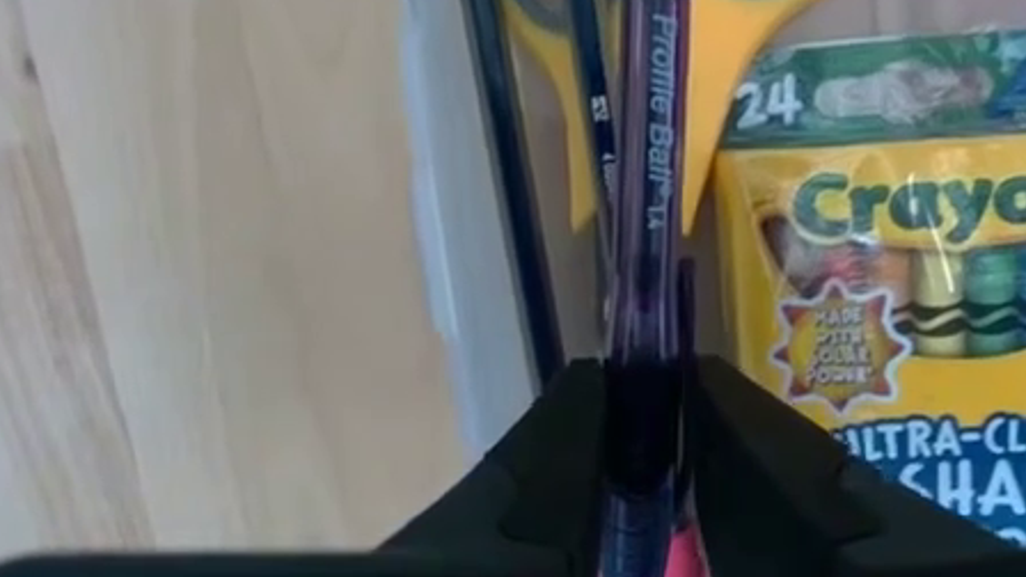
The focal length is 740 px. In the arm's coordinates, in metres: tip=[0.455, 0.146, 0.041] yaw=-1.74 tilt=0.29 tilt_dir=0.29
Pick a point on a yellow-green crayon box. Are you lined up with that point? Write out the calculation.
Yellow-green crayon box: at (976, 323)
Where the gripper would land: (663, 392)
Error right in the image ≈ 0.048 m
Error up in the image ≈ 0.009 m
Image right, in the arm's axes = (cos(yaw), sin(yaw)) = (cos(-1.74), sin(-1.74)) = (-0.168, -0.986)
Image up, in the arm's axes = (-sin(yaw), cos(yaw)) = (0.986, -0.168)
Move = error right × image right + error up × image up = 0.048 × (-0.168, -0.986) + 0.009 × (0.986, -0.168) = (0.001, -0.049) m
New position = tip + move = (0.455, 0.146) + (0.001, -0.049) = (0.456, 0.097) m
Distance to move = √(0.001² + (-0.049)²) = 0.049 m
Lined up (within 0.02 m)? 0.049 ≥ 0.02, so no
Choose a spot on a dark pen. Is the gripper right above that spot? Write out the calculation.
Dark pen: at (644, 129)
Where the gripper would land: (663, 392)
Error right in the image ≈ -0.002 m
Error up in the image ≈ 0.037 m
Image right, in the arm's axes = (cos(yaw), sin(yaw)) = (cos(-1.74), sin(-1.74)) = (-0.168, -0.986)
Image up, in the arm's axes = (-sin(yaw), cos(yaw)) = (0.986, -0.168)
Move = error right × image right + error up × image up = -0.002 × (-0.168, -0.986) + 0.037 × (0.986, -0.168) = (0.037, -0.004) m
New position = tip + move = (0.455, 0.146) + (0.037, -0.004) = (0.492, 0.142) m
Distance to move = √(0.037² + (-0.004)²) = 0.037 m
Lined up (within 0.02 m)? 0.037 ≥ 0.02, so no
